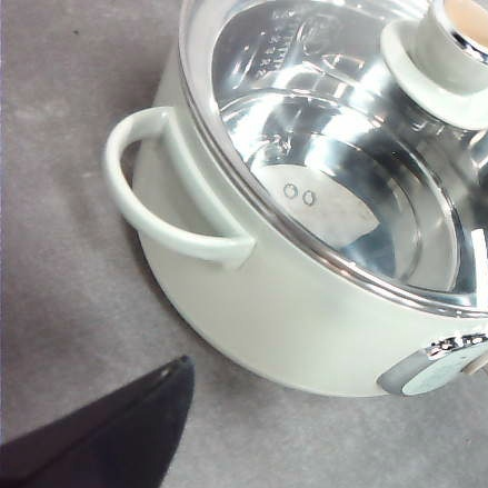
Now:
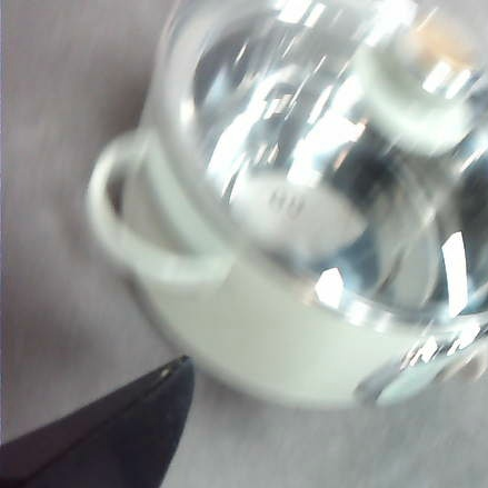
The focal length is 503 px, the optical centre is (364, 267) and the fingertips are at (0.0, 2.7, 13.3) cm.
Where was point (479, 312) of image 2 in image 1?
out of view
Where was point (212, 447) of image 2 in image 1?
[224, 436]
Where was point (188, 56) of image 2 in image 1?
[210, 28]
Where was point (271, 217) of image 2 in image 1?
[287, 203]
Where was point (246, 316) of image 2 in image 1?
[267, 298]
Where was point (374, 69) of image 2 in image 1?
[402, 47]
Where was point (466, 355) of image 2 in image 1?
out of view
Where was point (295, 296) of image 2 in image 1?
[322, 277]
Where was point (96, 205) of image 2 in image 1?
[112, 168]
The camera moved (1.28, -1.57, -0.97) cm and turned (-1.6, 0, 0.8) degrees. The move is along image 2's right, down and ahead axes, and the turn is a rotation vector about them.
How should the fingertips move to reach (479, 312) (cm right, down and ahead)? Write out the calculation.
Same point in image 1: out of view, so can't triangulate
Depth ~ 25.7 cm
Right of the camera = (x - centre x) * depth / focal length = (479 - 364) * 25.7 / 503 = 5.9 cm
Down from the camera = (y - centre y) * depth / focal length = (312 - 267) * 25.7 / 503 = 2.3 cm
From the fingertips = (right, down, depth) - fingertips = (5.9, 2.3, 25.7) - (0.0, 2.7, 13.3) = (5.9, -0.4, 12.4) cm
Between the fingers? no
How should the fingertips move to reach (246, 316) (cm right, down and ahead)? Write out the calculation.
Same point in image 1: (267, 298)
Lens distortion: small
Corrected for the turn = (267, 298) rotated by (1.6, 0, -0.8) degrees = (267, 285)
Shift in y = 285 - 316 = -31 px
Pixels from centre = 285 - 267 = 18 px
Depth = (focal length * move down - pixels from centre * move ahead) / shift = (503 * (-1.57) - 18 * (-0.97)) / (-31) = (-789.71 - (-17.46)) / (-31) = -772.25 / (-31) = 24.9 cm
Right of the camera = (x - centre x) * depth / focal length = (246 - 364) * 24.9 / 503 = -5.8 cm
Down from the camera = (y - centre y) * depth / focal length = (316 - 267) * 24.9 / 503 = 2.4 cm
From the fingertips = (right, down, depth) - fingertips = (-5.8, 2.4, 24.9) - (0.0, 2.7, 13.3) = (-5.8, -0.3, 11.6) cm
Between the fingers? no
